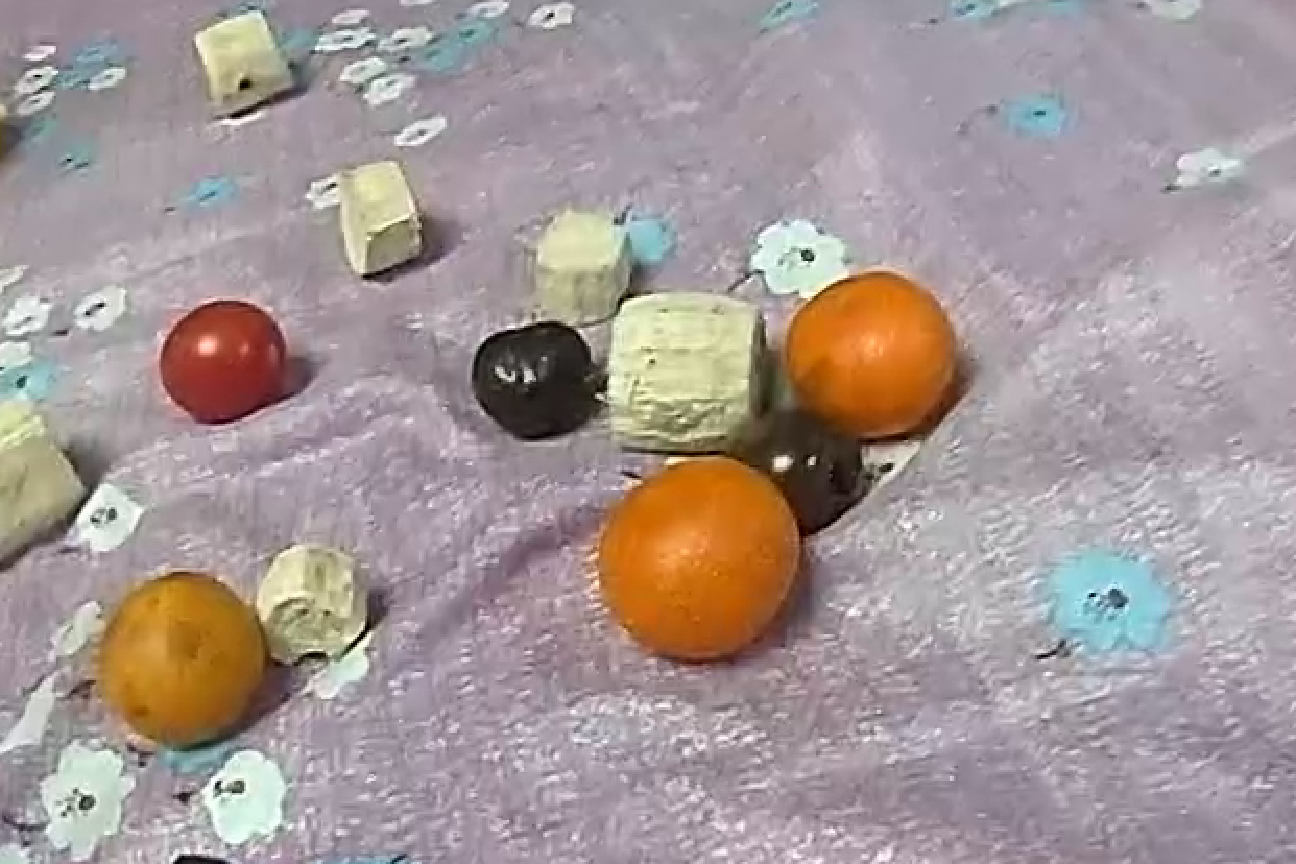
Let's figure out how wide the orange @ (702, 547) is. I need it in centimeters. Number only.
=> 3.5
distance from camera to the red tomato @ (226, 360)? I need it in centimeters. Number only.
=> 26.7
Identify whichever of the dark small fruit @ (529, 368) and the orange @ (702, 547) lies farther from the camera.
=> dark small fruit
